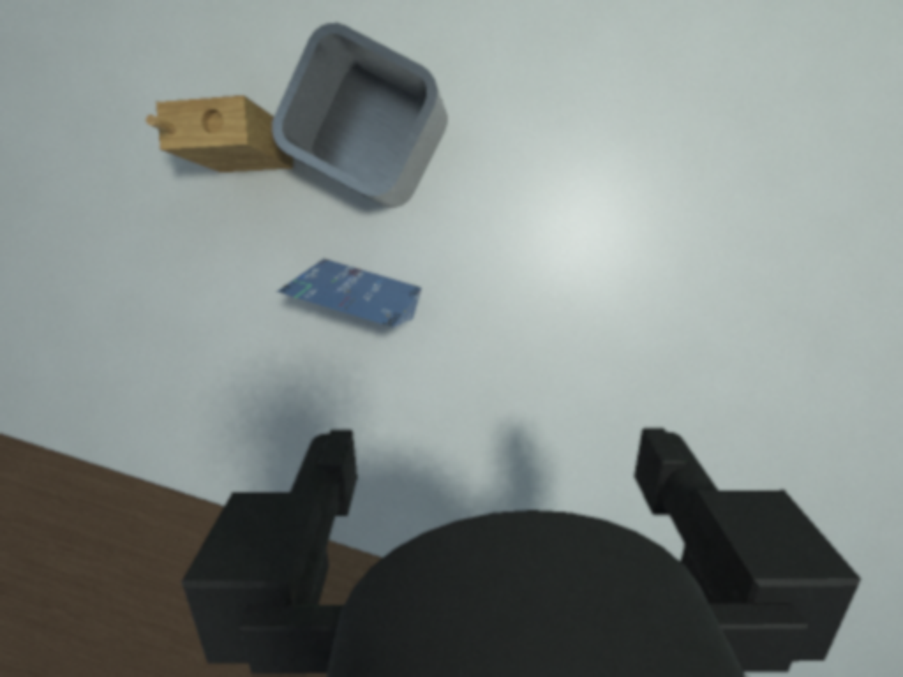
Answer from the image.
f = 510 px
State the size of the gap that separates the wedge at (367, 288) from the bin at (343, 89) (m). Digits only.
0.05

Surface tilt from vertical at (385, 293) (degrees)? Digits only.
20

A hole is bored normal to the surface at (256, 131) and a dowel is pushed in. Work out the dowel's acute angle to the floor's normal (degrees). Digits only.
90

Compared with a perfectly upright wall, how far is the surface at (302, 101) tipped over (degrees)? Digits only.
1

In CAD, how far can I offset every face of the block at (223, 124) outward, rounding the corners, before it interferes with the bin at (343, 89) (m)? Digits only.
0.01

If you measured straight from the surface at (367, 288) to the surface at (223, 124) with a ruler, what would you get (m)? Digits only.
0.14

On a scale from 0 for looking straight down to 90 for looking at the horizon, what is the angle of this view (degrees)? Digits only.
9

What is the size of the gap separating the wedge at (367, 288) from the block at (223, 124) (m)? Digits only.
0.07

